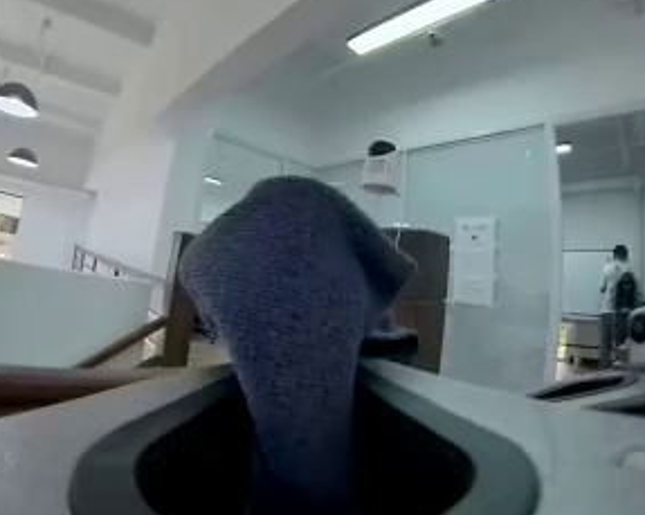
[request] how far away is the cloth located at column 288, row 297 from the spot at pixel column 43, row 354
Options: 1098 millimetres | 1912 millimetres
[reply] 1912 millimetres
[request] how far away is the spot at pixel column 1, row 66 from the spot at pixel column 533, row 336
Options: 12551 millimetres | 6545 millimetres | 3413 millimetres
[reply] 6545 millimetres
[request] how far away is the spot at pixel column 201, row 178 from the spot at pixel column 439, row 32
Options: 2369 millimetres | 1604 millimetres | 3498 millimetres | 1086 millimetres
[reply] 2369 millimetres
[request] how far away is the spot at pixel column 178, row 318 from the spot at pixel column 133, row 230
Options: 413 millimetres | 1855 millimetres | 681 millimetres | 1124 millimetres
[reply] 1855 millimetres
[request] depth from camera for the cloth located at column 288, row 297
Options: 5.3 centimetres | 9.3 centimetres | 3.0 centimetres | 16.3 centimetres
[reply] 9.3 centimetres
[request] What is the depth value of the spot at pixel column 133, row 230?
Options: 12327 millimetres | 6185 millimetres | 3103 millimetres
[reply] 3103 millimetres
